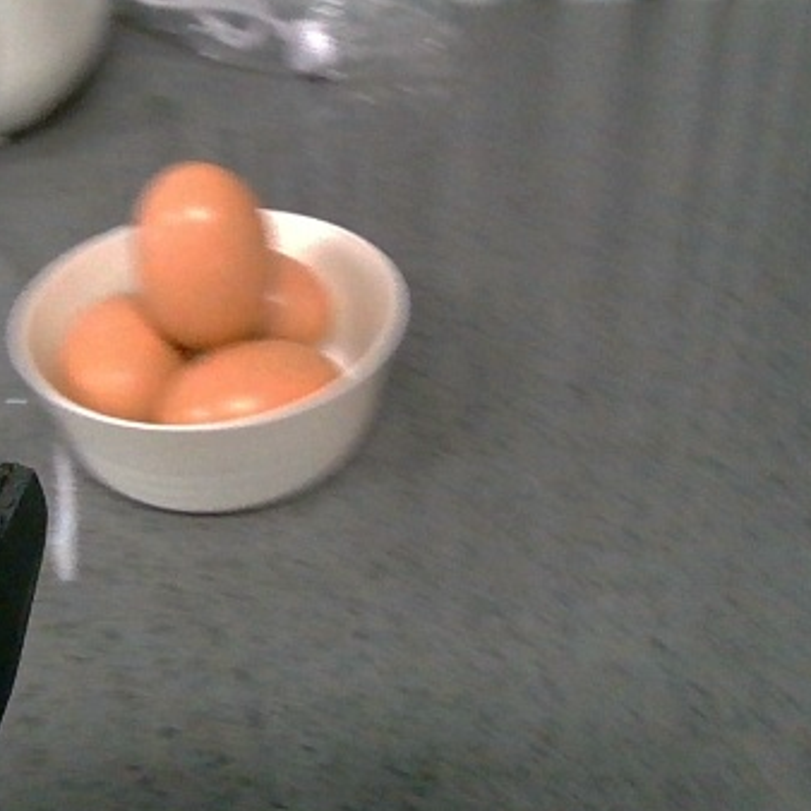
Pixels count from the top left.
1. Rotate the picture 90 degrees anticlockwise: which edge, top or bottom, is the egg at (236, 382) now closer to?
bottom
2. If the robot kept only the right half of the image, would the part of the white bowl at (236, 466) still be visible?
no
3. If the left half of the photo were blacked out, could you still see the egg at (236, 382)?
no
